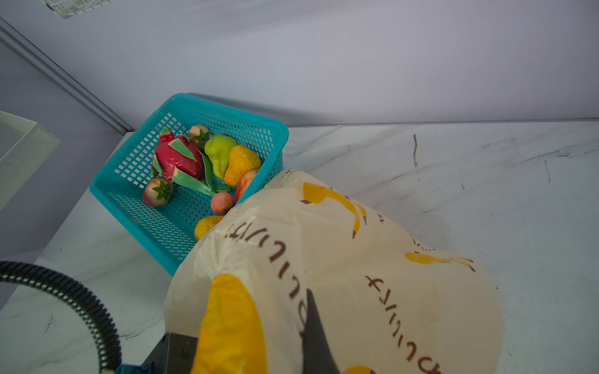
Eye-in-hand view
The point at x=465, y=133 is how far from the camera? No need to be exact. around 37 cm
The dragon fruit at x=180, y=158 is how far from the camera? No need to be exact. around 42 cm
The point at x=481, y=139 is how far from the camera? No need to be exact. around 36 cm
The point at x=532, y=12 is how far from the camera? No need to be exact. around 25 cm
The point at x=83, y=262 is how far from the camera? No need to be exact. around 46 cm
